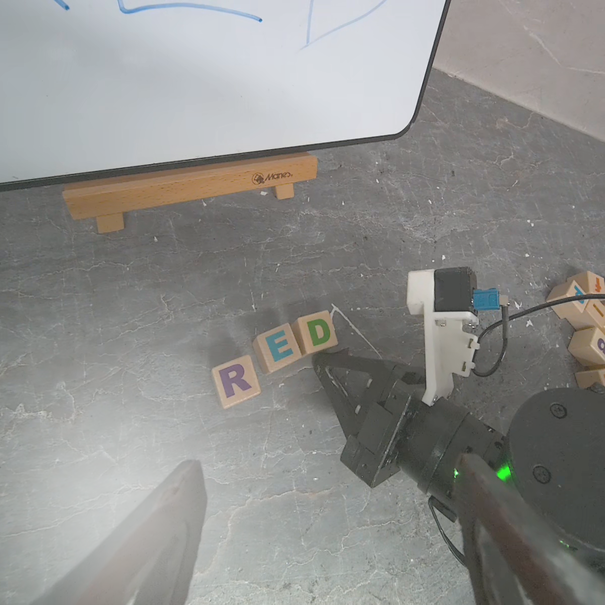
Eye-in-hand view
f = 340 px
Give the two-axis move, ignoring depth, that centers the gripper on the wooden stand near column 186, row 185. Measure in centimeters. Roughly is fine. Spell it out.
Left by eleven centimetres, up by four centimetres
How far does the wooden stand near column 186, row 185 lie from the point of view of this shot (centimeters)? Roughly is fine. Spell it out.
Twenty-six centimetres
